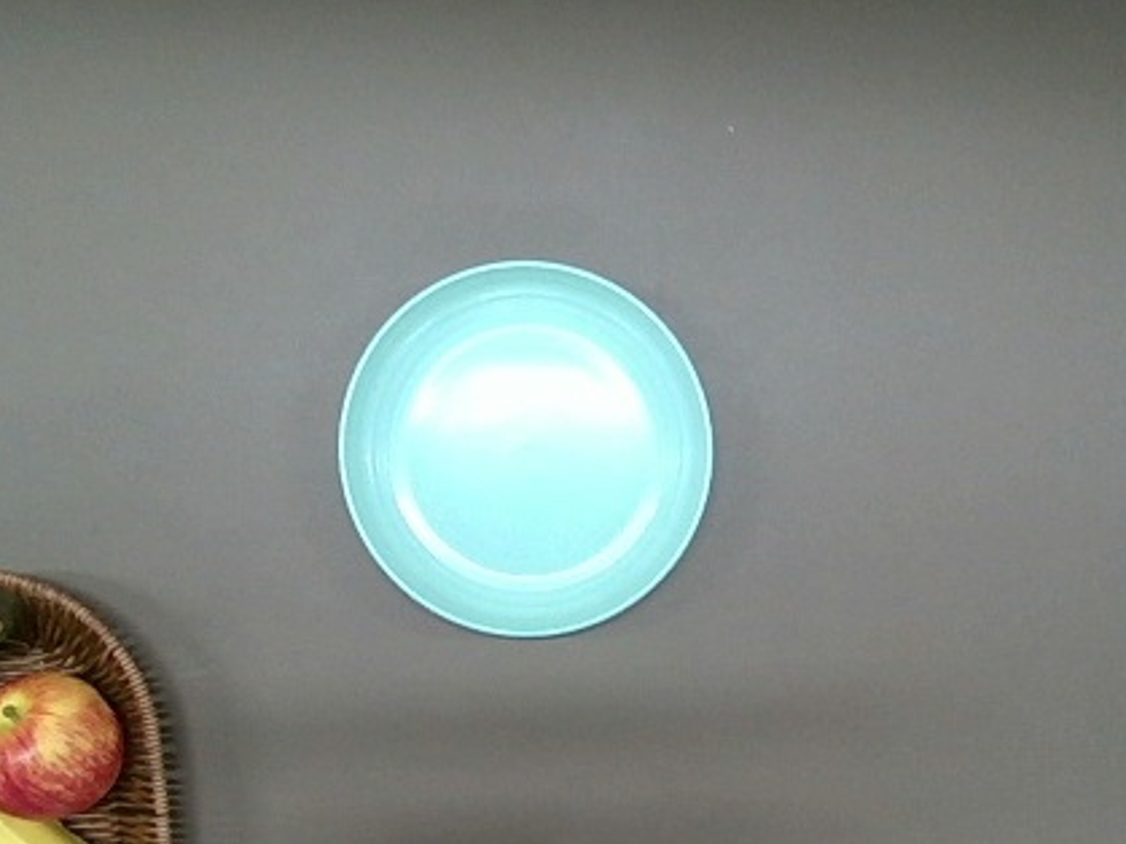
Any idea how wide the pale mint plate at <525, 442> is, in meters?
0.199

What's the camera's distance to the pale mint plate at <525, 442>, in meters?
0.571

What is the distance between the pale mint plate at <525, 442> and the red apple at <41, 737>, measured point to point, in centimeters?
29.0

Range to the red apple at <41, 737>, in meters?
0.518

